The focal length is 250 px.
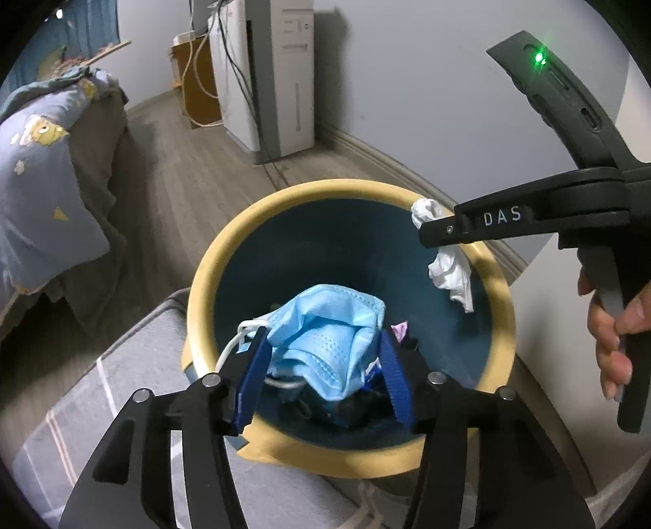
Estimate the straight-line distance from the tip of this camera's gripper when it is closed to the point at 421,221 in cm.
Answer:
11.1

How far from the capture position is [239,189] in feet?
2.221

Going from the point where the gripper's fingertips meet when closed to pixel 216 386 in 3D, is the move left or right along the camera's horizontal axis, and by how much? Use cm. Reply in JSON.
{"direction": "left", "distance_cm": 3.5}

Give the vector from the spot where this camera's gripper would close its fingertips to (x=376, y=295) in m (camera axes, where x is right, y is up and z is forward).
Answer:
(0.076, -0.005, 0.240)

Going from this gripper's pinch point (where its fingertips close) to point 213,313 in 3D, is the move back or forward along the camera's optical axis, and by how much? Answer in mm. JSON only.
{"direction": "forward", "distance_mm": 40}

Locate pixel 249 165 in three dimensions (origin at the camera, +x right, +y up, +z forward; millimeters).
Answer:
(-259, 349, 765)

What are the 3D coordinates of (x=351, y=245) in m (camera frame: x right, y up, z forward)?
(0.031, 0.028, 0.306)

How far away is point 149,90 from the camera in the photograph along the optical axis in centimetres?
163.6

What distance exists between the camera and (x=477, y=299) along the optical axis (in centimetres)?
19.8

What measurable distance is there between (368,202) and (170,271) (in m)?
0.481

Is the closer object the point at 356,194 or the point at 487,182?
the point at 356,194

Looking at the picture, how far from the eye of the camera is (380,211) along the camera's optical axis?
0.261 metres

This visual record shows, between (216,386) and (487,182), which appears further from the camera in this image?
(487,182)

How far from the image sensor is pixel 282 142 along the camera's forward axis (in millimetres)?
750

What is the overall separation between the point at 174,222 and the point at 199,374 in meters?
0.611

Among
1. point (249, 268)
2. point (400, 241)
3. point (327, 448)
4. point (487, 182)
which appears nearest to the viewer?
point (327, 448)

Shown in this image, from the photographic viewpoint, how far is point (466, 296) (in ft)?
0.515

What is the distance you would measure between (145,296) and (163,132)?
3.851 ft

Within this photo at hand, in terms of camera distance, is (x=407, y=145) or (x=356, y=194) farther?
(x=407, y=145)

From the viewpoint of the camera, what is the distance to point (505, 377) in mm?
130

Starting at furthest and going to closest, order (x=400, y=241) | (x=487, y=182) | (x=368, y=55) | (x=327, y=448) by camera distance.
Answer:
(x=368, y=55), (x=487, y=182), (x=400, y=241), (x=327, y=448)

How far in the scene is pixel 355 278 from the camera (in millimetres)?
358

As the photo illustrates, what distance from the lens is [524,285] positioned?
331 millimetres

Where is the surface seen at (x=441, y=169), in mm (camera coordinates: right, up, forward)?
(280, 241, 529)

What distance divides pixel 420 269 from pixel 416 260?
1.2cm

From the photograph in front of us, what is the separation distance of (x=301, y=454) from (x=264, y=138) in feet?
2.626

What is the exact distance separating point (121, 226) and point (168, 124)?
1.019m
